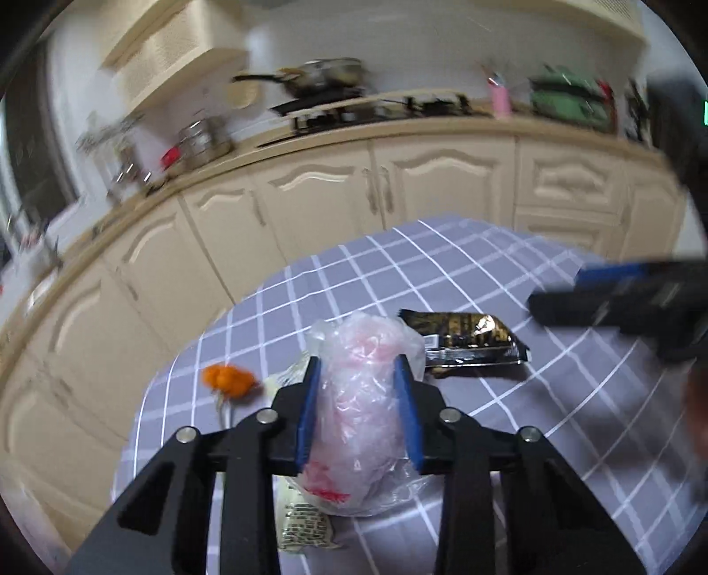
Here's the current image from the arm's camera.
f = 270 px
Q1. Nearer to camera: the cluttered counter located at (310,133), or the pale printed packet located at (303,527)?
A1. pale printed packet

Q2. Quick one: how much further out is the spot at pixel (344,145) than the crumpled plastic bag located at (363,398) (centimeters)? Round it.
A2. 57

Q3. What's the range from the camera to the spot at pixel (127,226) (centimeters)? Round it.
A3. 69

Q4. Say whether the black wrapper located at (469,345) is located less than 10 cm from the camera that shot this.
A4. No.

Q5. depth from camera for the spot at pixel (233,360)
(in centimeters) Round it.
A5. 21

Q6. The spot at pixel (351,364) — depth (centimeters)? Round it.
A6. 12

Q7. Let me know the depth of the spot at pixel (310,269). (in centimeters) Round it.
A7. 28

